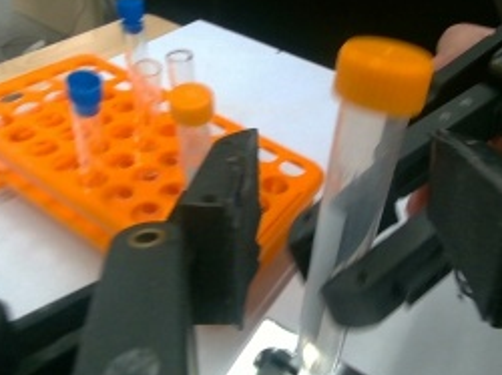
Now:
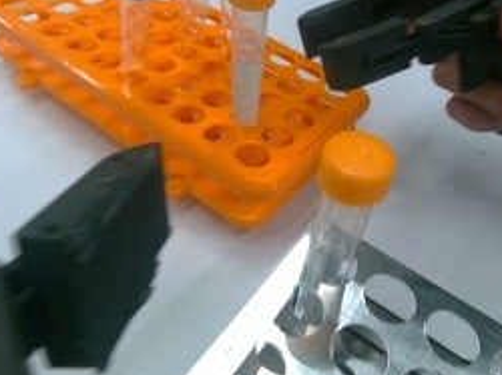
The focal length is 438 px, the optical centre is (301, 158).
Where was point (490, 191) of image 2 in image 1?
hidden
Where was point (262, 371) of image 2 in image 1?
out of view
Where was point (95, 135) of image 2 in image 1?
[61, 232]
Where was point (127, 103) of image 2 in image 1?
[86, 204]
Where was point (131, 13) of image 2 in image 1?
[82, 128]
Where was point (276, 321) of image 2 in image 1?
out of view
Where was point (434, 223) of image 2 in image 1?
hidden
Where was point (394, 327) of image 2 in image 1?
out of view
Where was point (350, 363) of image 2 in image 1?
out of view
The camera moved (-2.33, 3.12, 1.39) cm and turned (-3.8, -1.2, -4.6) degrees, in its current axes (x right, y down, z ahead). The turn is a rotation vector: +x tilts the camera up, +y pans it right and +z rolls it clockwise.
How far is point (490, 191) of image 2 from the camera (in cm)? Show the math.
In image 1: hidden, so can't triangulate
Estimated depth ≈ 31.2 cm
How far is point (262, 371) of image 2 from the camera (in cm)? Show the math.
In image 1: out of view, so can't triangulate
Estimated depth ≈ 12.6 cm
